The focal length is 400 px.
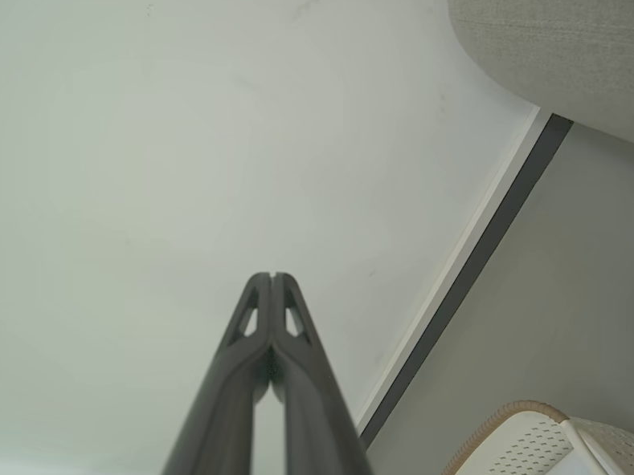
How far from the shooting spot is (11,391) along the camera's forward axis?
2.273 ft

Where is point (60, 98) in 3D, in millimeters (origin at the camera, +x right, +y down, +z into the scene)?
(-329, -181, 479)

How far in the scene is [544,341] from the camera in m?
0.587

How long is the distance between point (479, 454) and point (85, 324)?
2.114 feet

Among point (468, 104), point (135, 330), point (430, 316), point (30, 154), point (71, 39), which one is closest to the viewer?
point (71, 39)

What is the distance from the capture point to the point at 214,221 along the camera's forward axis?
0.599 metres

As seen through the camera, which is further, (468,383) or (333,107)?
(468,383)

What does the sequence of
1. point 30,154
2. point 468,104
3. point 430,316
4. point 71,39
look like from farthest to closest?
point 430,316 > point 468,104 > point 30,154 > point 71,39

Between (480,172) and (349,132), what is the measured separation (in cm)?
22.4

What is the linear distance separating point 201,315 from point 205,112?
353 mm

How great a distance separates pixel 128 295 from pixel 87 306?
0.076m

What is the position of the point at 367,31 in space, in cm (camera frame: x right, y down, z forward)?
(6.2, -25.9, 51.2)

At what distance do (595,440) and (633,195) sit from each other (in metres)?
0.316

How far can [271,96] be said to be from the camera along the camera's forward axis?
527mm

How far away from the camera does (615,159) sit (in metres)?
0.548

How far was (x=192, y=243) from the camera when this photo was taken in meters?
0.612

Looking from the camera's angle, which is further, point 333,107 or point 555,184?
point 555,184

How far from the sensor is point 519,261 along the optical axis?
661mm

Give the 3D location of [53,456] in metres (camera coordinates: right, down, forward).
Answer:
(-0.605, 0.506, 0.805)

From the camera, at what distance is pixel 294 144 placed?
0.565 metres

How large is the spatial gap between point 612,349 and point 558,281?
0.391ft

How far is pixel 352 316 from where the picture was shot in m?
0.746

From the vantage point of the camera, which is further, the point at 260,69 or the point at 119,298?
the point at 119,298
